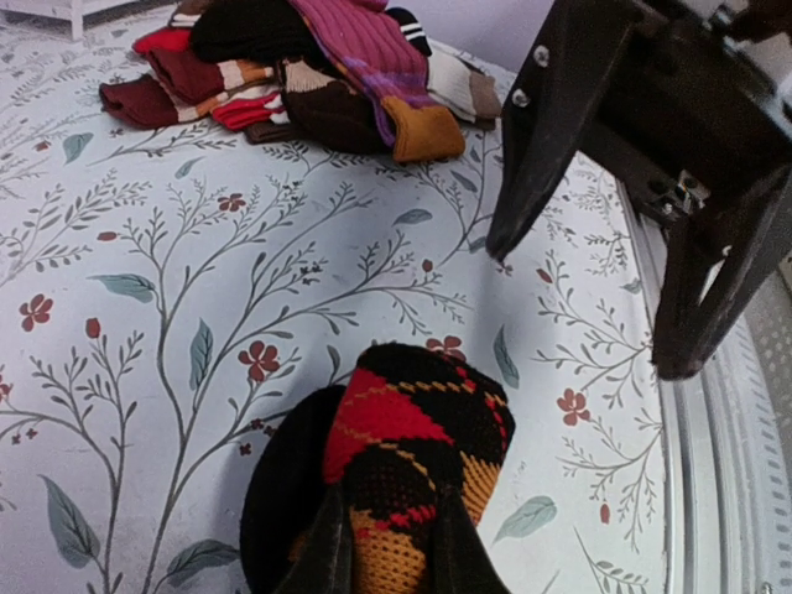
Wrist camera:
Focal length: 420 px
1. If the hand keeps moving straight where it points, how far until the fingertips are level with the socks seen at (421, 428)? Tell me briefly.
Still 0.9 cm.
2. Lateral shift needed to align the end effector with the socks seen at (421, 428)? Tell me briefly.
Probably 0.6 cm right.
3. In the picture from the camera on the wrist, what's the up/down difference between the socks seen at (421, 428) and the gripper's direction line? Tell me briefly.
About 1.8 cm up.
